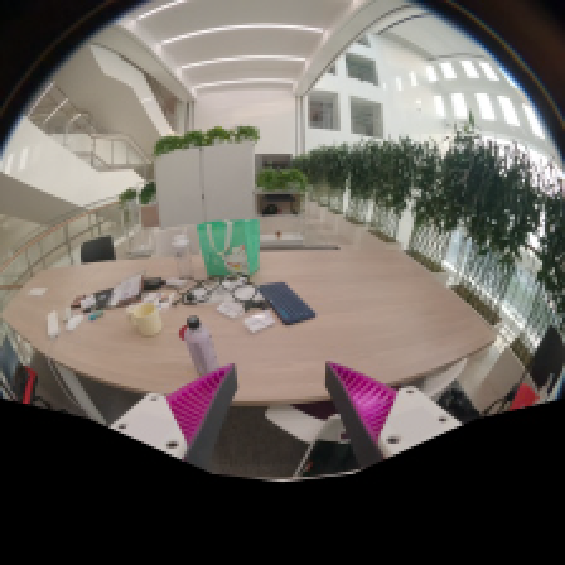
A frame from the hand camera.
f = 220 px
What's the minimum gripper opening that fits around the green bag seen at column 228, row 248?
26.4 cm

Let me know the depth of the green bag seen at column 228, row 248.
97.5 cm

